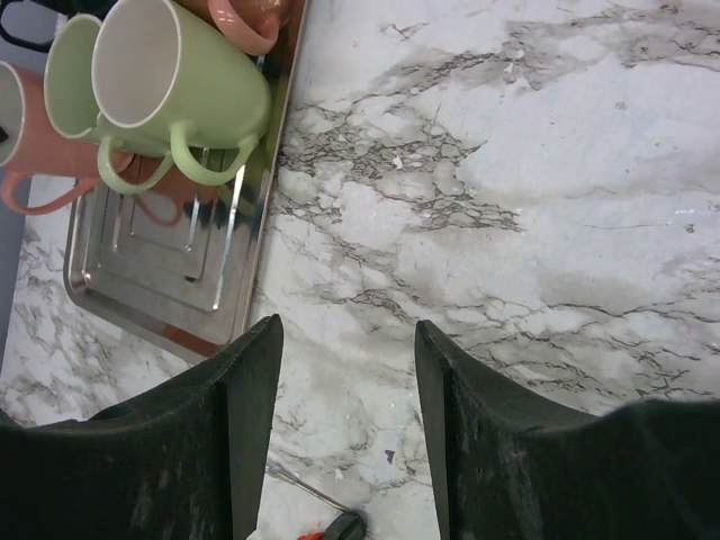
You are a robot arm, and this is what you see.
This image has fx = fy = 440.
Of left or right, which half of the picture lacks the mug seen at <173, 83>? Right.
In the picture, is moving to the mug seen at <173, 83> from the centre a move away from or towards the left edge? Towards.
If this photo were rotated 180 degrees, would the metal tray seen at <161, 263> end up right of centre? Yes.
